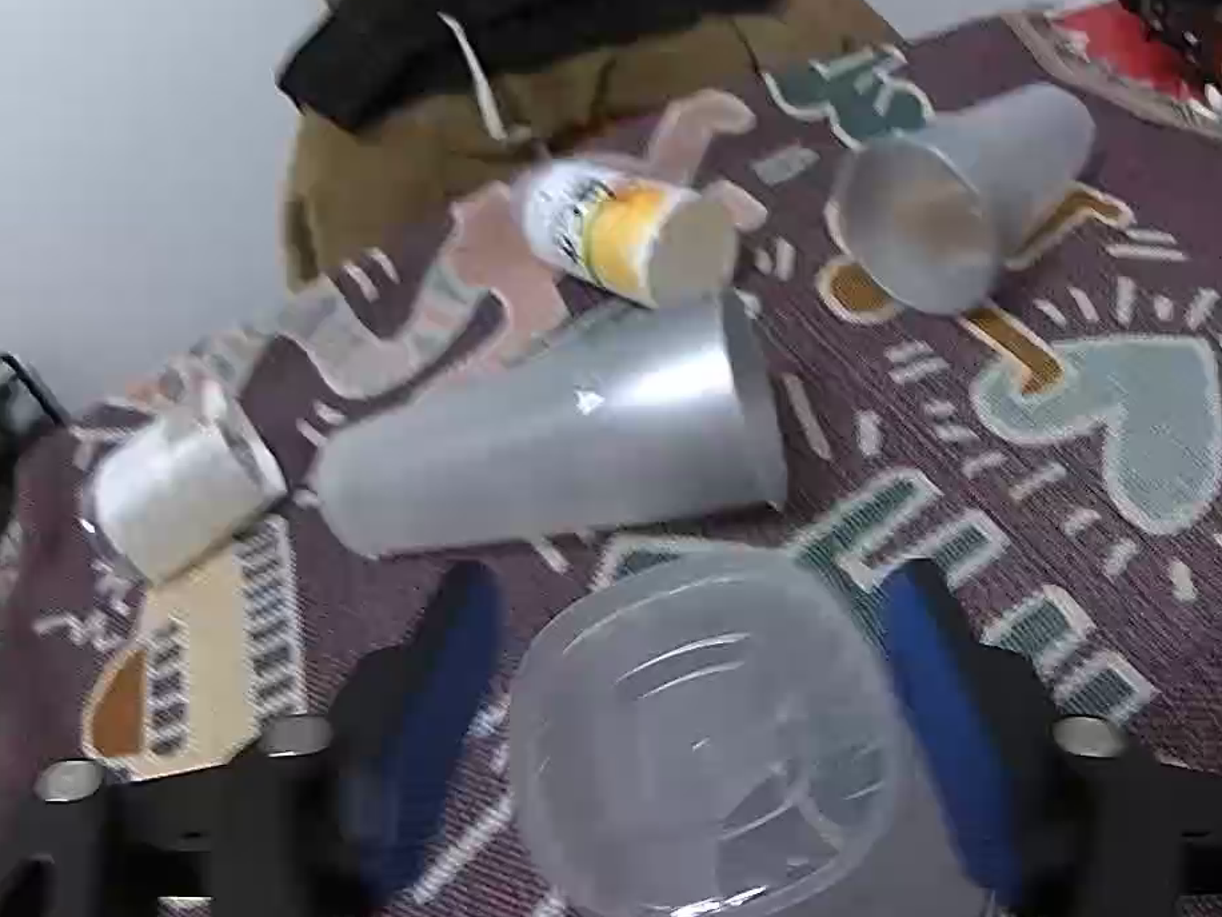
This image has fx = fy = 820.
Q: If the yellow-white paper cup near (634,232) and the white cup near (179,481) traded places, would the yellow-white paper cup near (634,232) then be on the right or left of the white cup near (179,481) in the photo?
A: left
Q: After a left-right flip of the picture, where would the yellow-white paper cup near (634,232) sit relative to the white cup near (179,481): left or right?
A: left
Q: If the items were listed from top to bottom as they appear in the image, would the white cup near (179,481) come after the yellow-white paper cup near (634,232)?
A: yes
